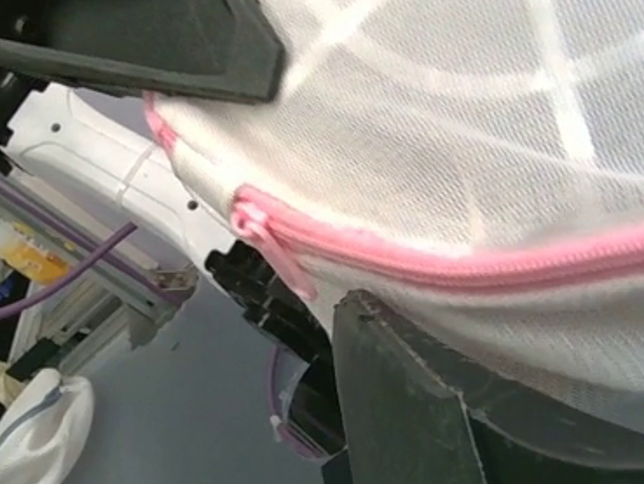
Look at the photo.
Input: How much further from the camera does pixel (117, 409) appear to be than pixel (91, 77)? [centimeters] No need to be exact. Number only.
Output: 58
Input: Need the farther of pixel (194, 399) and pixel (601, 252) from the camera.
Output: pixel (194, 399)
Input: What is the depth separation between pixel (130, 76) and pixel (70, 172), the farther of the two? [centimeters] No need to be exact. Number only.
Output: 32
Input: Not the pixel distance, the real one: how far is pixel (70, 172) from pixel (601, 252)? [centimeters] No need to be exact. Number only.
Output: 42
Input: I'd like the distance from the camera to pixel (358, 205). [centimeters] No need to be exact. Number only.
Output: 15
